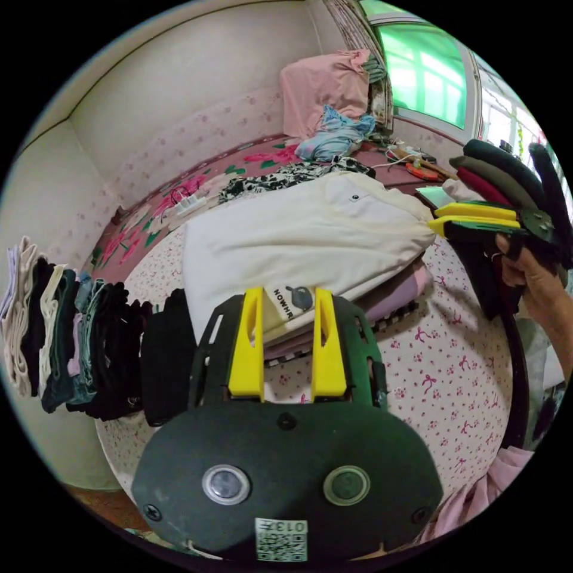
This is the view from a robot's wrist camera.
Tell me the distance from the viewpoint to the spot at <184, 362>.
around 24.6 cm
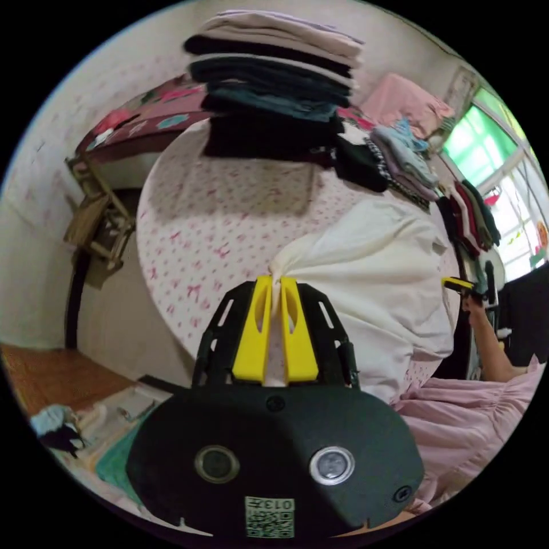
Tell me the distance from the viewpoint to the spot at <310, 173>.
around 39.3 cm
